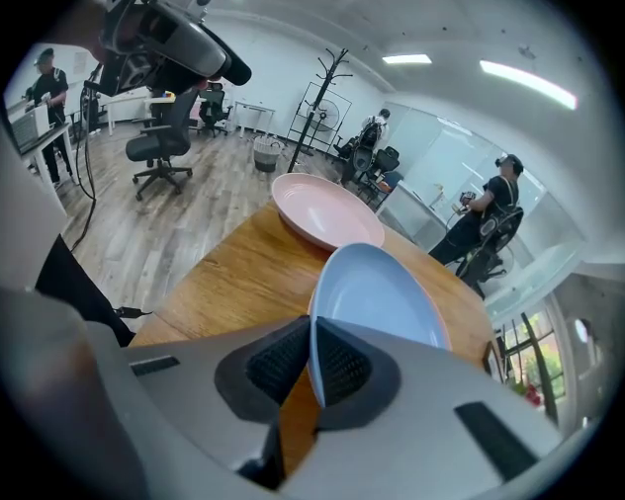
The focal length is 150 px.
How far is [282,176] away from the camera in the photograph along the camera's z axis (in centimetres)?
27.6

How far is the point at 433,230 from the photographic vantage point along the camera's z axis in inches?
86.03

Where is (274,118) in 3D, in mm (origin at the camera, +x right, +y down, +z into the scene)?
(-979, -3391, 3022)

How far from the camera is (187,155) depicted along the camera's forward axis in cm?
151.8

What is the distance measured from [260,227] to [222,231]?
1.044 metres

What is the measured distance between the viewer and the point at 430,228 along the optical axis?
222.8 centimetres

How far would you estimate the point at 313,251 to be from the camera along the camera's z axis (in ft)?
0.752

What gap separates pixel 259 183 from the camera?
169.1 centimetres

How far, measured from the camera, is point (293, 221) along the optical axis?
206mm

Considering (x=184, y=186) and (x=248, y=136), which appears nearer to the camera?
(x=184, y=186)

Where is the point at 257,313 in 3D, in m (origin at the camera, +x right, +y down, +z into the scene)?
(-0.056, 0.065, 0.141)

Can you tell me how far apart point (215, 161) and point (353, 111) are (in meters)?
3.740

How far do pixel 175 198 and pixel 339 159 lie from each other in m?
4.312

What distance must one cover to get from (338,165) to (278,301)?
4.529 metres

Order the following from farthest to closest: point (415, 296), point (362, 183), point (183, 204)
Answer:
point (362, 183)
point (183, 204)
point (415, 296)

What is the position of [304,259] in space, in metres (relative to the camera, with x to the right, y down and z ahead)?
(-0.012, 0.013, 0.212)

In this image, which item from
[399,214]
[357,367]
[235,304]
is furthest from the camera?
[399,214]

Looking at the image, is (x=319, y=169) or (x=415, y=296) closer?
(x=415, y=296)

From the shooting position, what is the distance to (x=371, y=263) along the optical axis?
0.621 ft

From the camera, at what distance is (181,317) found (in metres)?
0.106

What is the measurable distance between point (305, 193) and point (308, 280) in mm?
220

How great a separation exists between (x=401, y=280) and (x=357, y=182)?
3736 mm

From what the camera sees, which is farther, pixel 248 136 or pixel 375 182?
pixel 248 136
